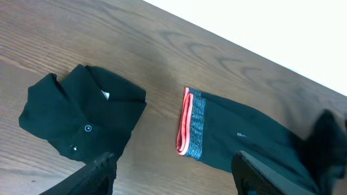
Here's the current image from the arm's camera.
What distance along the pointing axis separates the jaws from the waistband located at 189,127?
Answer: 27.7 cm
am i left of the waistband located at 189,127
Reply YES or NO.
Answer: YES
